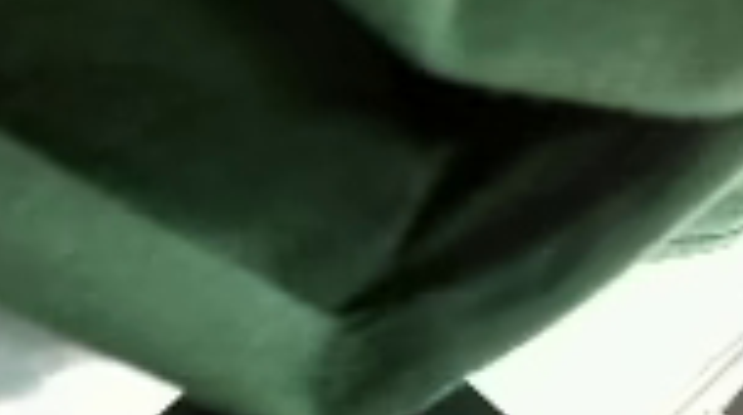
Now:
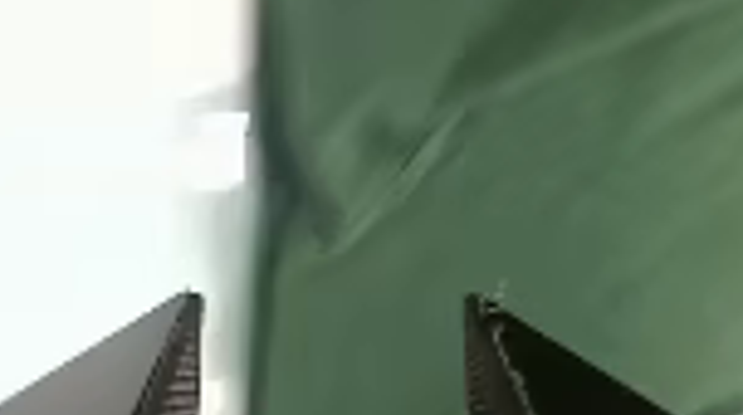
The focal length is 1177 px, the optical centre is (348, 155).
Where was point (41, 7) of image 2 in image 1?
out of view
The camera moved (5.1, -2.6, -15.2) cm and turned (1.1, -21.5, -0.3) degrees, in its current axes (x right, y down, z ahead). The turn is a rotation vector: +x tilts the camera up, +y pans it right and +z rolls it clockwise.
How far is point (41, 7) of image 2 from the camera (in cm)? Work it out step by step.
Match in image 1: out of view, so can't triangulate
Depth ≈ 20.8 cm
